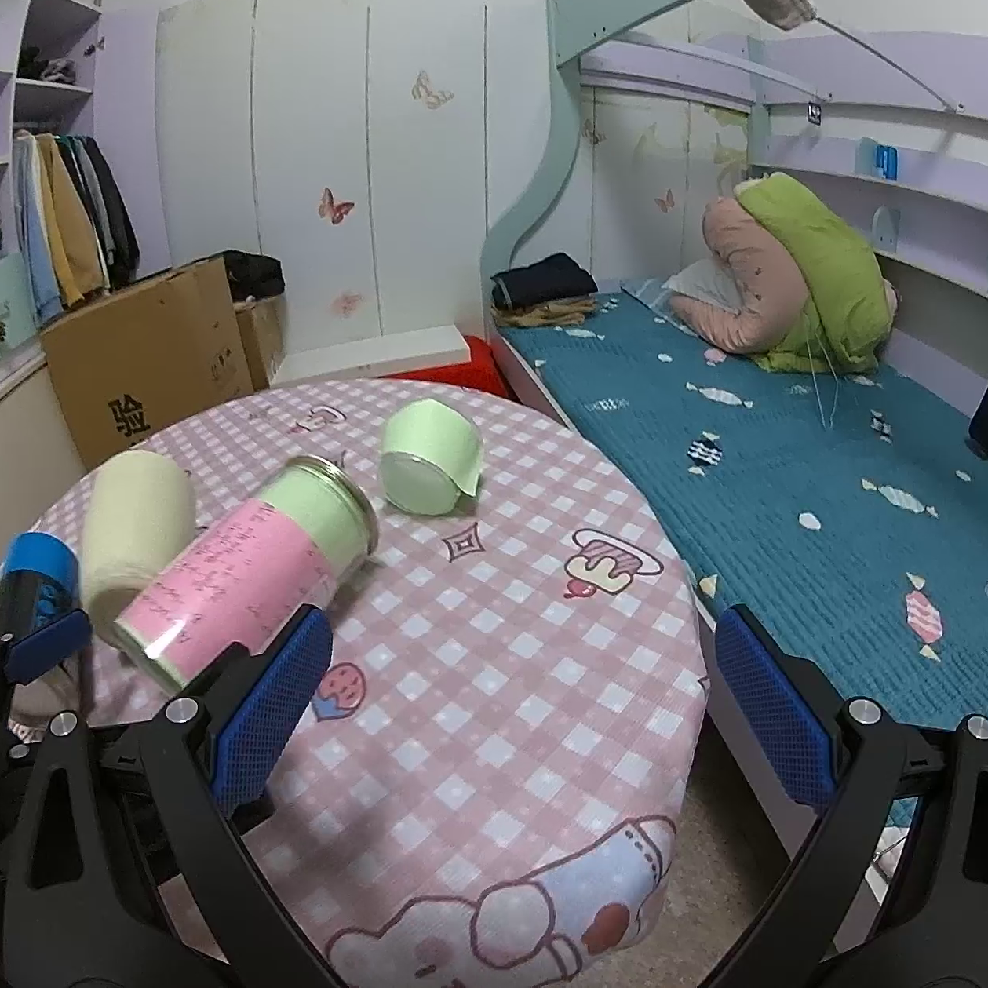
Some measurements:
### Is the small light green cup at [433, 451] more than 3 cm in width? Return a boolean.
true

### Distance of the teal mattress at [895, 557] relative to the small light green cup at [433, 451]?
Just about 73.1 cm.

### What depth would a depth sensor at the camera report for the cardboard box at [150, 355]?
The camera is 79.1 cm from the cardboard box at [150, 355].

